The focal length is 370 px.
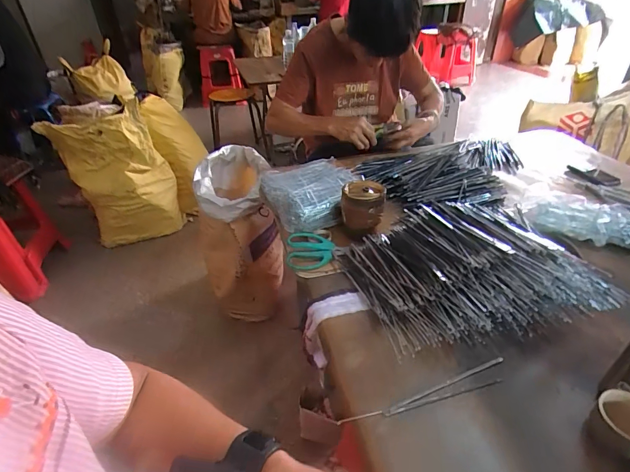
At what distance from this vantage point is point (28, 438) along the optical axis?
0.20 metres

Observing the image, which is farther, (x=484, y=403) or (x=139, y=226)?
(x=139, y=226)

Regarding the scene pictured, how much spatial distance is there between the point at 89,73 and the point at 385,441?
8.875 ft

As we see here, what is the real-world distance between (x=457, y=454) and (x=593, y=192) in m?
0.79

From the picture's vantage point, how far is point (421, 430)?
1.509 feet

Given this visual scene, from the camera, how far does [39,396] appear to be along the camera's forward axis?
213 millimetres

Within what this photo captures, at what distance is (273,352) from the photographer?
1322 millimetres

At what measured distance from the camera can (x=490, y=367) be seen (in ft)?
1.71

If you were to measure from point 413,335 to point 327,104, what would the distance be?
0.84m

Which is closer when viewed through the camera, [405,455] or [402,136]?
[405,455]

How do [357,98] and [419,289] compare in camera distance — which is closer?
[419,289]

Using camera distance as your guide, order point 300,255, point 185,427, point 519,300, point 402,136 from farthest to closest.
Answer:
point 402,136
point 300,255
point 519,300
point 185,427

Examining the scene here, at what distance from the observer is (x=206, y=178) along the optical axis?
1.23 meters

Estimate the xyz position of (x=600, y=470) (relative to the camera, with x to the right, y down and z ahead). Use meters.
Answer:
(0.319, 0.262, 0.414)

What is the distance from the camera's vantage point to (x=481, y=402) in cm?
48.6

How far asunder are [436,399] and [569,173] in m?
0.87

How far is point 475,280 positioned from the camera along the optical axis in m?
0.57

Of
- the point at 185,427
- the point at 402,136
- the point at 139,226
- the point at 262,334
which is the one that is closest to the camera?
the point at 185,427

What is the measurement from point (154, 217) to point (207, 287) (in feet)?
1.48

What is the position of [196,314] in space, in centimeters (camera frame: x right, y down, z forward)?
(-46.2, 30.8, 144.6)

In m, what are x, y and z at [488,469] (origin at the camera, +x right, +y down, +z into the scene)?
(0.198, 0.266, 0.422)

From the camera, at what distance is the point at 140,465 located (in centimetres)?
31.3

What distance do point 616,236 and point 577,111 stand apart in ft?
3.27
